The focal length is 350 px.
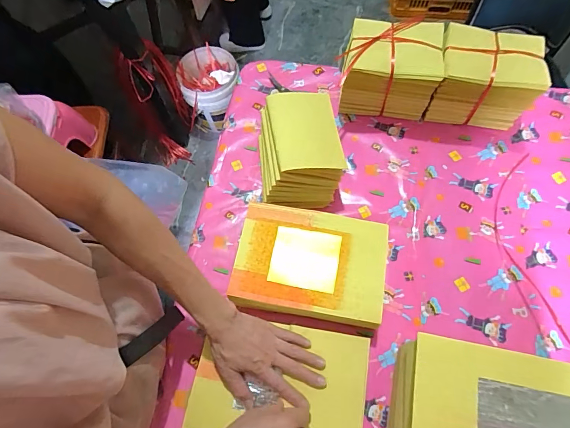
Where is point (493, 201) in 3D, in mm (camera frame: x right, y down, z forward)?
(373, -23, 634)

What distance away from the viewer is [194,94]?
140.0 centimetres

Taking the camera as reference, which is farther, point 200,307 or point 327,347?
point 327,347

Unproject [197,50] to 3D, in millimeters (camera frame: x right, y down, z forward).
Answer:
(-355, -666, 1439)

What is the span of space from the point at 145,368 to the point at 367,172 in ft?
1.586

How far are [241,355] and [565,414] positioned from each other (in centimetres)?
36.2

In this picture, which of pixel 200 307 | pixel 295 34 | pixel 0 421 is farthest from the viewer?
pixel 295 34

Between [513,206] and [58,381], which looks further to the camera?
[513,206]

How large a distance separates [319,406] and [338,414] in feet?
0.092

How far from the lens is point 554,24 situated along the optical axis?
3.527 ft

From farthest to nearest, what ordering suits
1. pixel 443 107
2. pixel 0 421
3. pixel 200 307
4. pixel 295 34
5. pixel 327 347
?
pixel 295 34 > pixel 443 107 > pixel 327 347 > pixel 200 307 > pixel 0 421

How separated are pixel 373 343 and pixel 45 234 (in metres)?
0.463

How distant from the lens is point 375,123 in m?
0.706

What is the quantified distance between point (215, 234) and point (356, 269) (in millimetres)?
258

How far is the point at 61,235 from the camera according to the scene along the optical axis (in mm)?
305

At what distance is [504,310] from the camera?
0.565 metres

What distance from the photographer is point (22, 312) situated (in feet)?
0.733

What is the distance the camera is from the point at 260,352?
490 mm

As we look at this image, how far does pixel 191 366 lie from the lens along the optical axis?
0.553 metres

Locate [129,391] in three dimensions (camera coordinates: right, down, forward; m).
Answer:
(-0.176, 0.202, 0.401)

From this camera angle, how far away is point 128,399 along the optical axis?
39.7 cm

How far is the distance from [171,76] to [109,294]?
114.0 cm

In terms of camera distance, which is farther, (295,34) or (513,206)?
(295,34)
